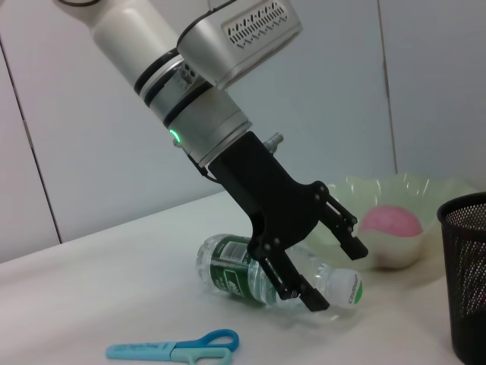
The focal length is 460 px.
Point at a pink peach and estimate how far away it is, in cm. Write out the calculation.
Location: (391, 222)
Endpoints: (365, 216), (420, 225)
Apparent span = √((420 - 365)² + (225 - 216)²) = 56 px
Physical span ≈ 5.3 cm
Depth = focal length · physical span / apparent span = 460 · 5.3 / 56 = 43.5 cm
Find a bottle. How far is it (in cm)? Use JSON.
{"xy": [250, 274], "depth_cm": 42.8}
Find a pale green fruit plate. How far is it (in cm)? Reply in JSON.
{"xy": [425, 191], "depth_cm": 57.4}
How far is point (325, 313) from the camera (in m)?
0.41
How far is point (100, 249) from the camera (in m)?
0.72
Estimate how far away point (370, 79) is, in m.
0.62
